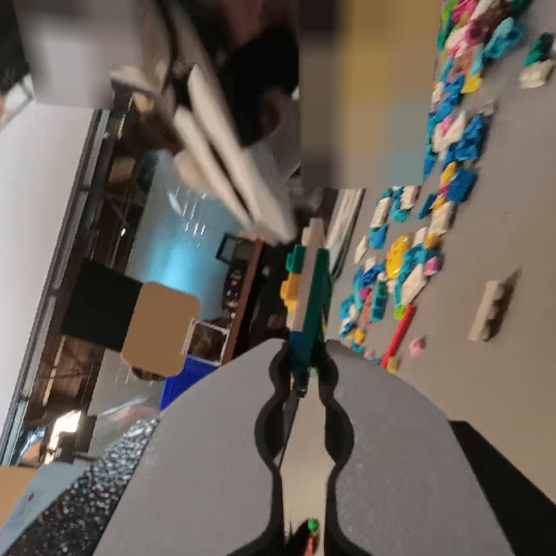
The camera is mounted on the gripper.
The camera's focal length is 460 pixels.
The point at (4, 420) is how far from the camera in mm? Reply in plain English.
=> I'd estimate 3652 millimeters.
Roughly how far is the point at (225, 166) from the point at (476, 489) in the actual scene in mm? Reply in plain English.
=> Estimated: 234 millimeters.
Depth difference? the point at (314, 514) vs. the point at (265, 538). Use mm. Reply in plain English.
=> 259 millimeters, approximately.
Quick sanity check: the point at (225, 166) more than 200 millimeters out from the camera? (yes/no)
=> yes
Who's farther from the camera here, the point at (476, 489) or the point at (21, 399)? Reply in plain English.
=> My answer is the point at (21, 399).
